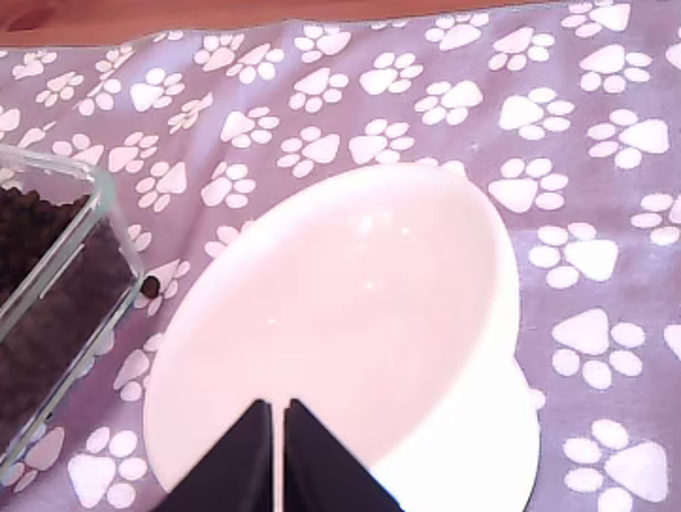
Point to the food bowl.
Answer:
[346, 320]

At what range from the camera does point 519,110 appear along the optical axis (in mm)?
401

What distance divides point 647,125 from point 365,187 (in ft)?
0.500

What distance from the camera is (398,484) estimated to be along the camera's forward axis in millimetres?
215

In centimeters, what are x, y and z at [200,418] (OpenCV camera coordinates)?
(-4.4, 5.1, 26.6)

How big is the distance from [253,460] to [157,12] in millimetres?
502

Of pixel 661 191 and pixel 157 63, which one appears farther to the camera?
pixel 157 63

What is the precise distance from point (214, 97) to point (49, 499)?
23.8 cm

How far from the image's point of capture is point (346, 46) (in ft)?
1.550

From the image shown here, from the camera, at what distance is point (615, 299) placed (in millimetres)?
322

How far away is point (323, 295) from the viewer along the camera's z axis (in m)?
0.276

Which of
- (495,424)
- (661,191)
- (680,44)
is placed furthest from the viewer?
(680,44)

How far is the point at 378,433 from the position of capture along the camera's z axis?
0.220m

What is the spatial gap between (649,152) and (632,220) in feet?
0.124

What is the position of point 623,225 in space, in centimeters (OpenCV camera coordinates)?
(10.9, -1.2, 34.4)

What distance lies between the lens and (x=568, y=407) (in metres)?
0.299

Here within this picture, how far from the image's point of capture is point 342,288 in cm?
27.3

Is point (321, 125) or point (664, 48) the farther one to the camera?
point (321, 125)
